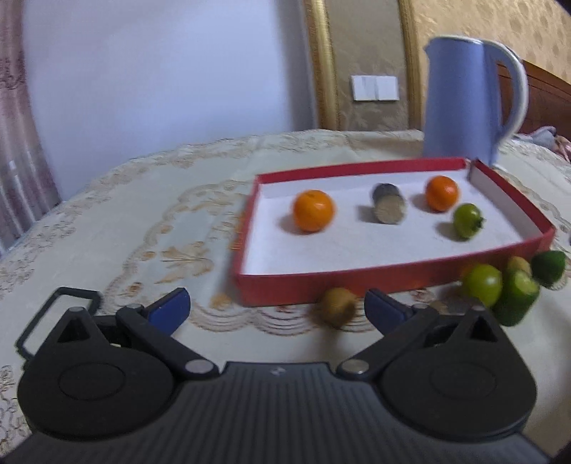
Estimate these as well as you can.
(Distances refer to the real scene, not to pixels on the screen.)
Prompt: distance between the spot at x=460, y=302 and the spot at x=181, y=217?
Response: 32.6 centimetres

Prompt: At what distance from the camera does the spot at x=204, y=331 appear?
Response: 18.0 centimetres

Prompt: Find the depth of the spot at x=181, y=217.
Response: 34.1 centimetres

